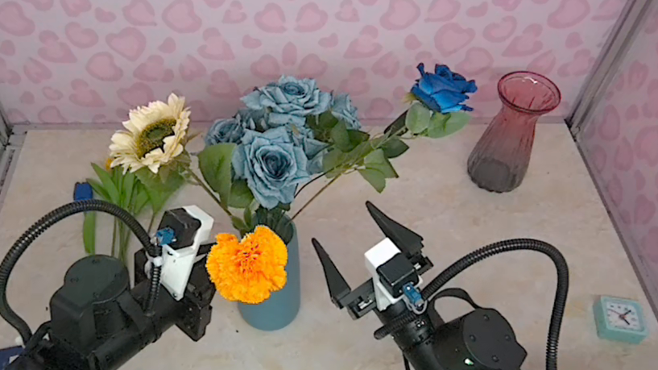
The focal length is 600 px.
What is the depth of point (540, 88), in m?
1.010
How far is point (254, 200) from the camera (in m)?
0.695
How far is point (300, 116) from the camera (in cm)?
68.2
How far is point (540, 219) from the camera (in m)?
1.082
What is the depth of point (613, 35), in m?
1.104
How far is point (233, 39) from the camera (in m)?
1.113
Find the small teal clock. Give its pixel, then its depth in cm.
(622, 319), 93.3 cm
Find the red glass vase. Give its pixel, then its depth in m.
(499, 160), 1.070 m
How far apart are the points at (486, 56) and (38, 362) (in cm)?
96.6
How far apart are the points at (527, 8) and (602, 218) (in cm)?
40.2
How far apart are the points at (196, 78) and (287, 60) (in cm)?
18.1
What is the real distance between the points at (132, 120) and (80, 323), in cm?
24.1
